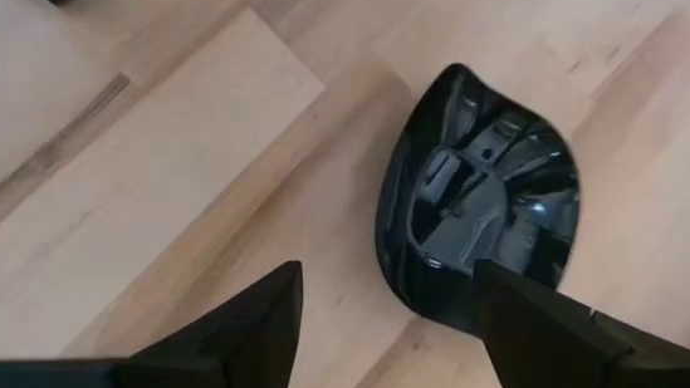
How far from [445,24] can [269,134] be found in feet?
0.291

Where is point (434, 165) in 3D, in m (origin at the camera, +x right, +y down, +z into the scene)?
(0.031, -0.010, 0.140)

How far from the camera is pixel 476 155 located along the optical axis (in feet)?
0.468

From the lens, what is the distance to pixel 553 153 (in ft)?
0.487

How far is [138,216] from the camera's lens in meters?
0.145

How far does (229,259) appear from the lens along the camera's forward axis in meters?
0.152

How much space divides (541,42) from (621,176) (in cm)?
7.7

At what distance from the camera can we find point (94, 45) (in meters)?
0.143

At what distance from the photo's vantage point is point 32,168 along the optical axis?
13.8 cm

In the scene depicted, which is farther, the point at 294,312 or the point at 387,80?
the point at 387,80

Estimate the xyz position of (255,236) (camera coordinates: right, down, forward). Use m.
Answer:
(-0.034, 0.016, 0.155)

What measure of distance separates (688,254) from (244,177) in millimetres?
227

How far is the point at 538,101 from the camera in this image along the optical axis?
18.4 centimetres

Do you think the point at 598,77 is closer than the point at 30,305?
No

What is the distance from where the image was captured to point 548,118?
185 mm

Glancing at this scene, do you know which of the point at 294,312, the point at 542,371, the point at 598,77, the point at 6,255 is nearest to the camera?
the point at 542,371
